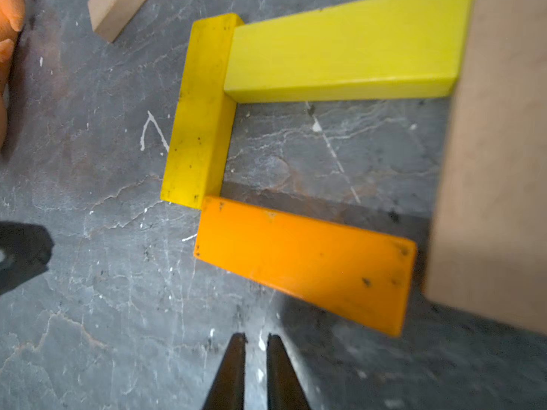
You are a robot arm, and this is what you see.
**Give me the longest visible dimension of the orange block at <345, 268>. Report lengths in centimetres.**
That's around 8.5 cm.

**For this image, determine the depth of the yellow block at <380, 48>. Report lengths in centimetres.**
It's roughly 8.5 cm from the lens.

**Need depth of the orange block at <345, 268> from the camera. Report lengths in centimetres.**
Roughly 8.5 cm.

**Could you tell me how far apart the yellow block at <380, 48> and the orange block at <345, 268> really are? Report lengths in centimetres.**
My estimate is 7.1 cm.

